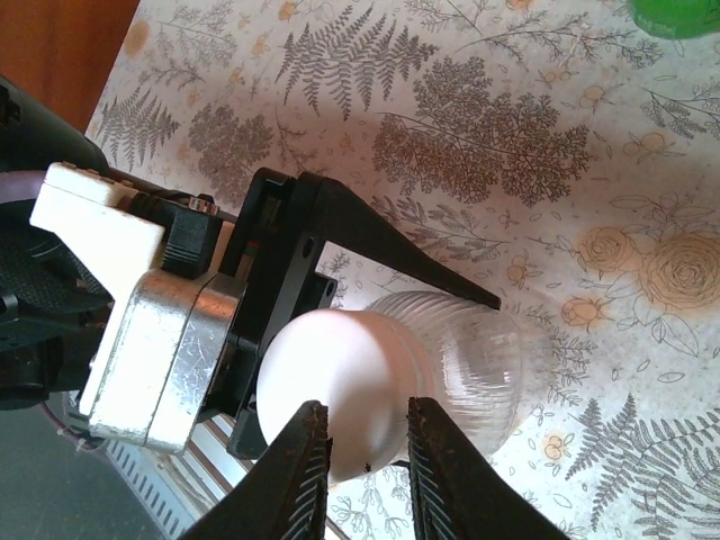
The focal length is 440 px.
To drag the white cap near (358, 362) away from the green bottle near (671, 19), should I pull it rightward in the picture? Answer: no
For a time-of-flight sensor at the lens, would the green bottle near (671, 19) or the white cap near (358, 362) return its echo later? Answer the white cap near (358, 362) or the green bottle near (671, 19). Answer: the green bottle
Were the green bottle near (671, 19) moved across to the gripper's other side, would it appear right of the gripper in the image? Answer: no
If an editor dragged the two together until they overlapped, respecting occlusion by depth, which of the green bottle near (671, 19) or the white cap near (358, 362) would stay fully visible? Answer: the white cap
